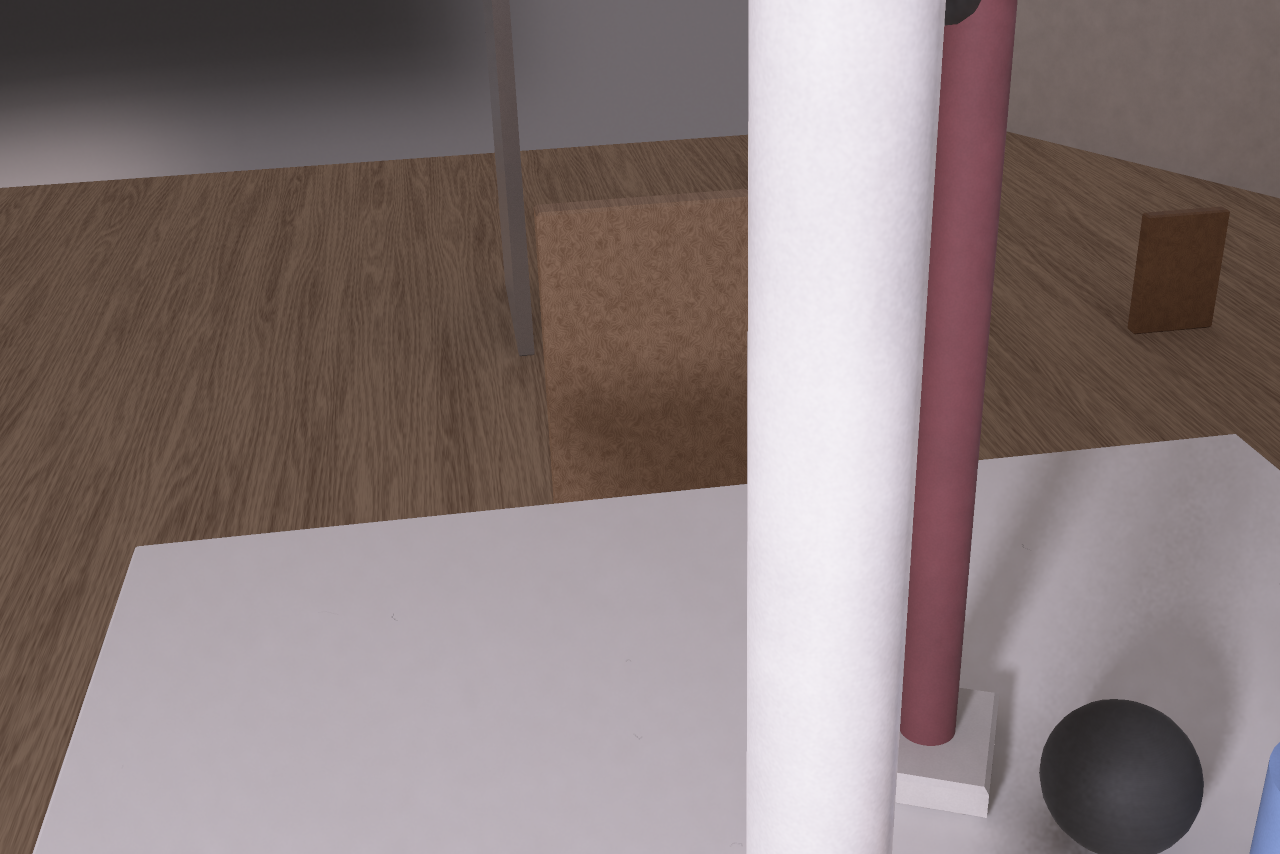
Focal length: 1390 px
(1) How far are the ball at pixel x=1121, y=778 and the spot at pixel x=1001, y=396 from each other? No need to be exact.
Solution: 244 centimetres
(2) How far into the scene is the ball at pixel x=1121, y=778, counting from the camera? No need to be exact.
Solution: 48 centimetres
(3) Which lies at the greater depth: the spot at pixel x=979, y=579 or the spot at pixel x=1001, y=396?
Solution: the spot at pixel x=1001, y=396
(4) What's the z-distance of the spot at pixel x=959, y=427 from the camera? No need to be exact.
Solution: 49 centimetres
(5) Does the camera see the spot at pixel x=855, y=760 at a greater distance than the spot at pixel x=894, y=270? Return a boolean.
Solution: true
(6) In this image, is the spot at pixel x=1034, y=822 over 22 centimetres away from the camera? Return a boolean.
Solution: true
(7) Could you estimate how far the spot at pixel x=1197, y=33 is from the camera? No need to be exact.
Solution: 403 centimetres
